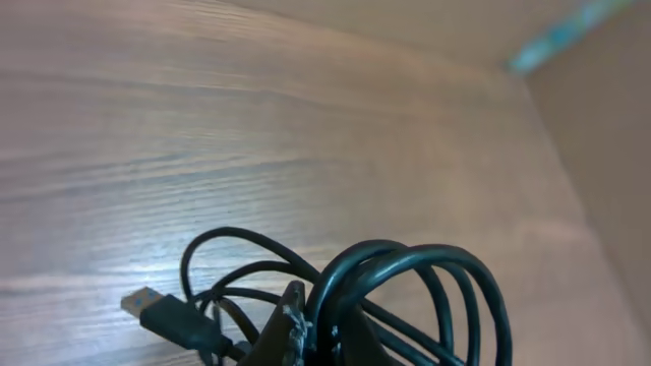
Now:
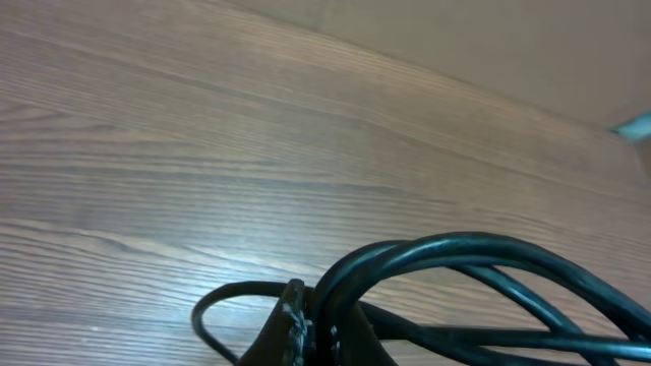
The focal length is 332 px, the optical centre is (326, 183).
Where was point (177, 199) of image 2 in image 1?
[68, 220]
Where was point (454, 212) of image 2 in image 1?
[372, 171]
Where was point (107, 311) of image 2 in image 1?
out of view
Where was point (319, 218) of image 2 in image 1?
[239, 205]
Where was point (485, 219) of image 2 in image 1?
[402, 171]
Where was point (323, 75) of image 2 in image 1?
[216, 48]
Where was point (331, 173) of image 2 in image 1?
[243, 155]
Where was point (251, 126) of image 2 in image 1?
[142, 119]
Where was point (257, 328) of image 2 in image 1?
hidden
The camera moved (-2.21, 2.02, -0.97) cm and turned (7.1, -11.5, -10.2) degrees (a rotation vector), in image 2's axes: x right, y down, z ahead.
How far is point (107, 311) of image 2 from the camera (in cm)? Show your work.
Match in image 1: out of view, so can't triangulate
Estimated depth ≈ 29.4 cm
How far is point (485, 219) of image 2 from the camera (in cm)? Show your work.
Match in image 1: (402, 171)
Lens distortion: small
Corrected for the turn = (402, 171) rotated by (-7.1, 11.5, 10.2) degrees = (474, 234)
Parallax in y = 234 − 219 = 15 px
Pixels from centre = 234 − 183 = 51 px
Depth = (focal length × move down − pixels from centre × move ahead) / parallax = (332 × 2.02 − 51 × (-0.97)) / 15 = (670.64 − (-49.47)) / 15 = 720.11 / 15 = 48.0 cm
